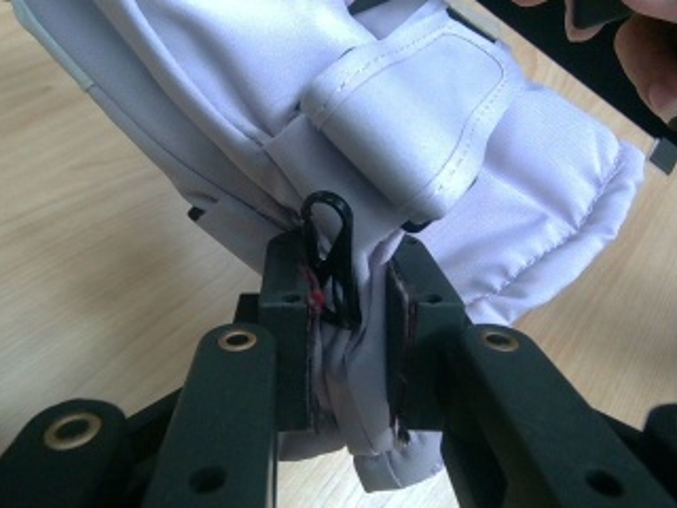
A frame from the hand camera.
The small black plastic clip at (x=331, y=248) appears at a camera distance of 0.093 m.
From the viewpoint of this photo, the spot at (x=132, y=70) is 0.091 m away.
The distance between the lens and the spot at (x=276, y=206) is 0.102 m.
